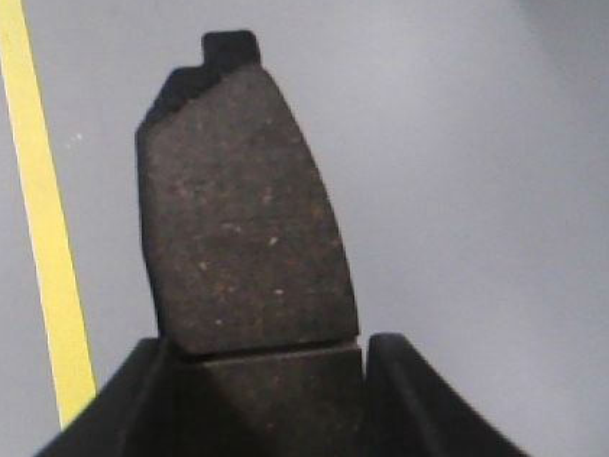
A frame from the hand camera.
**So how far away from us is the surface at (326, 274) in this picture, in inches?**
~4.6 in

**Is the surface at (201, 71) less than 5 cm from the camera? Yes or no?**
No

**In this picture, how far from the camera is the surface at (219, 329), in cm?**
~11.5 cm

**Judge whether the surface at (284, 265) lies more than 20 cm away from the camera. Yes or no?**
No

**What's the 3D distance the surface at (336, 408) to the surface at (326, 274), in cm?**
~2.2 cm

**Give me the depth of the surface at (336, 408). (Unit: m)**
~0.118 m

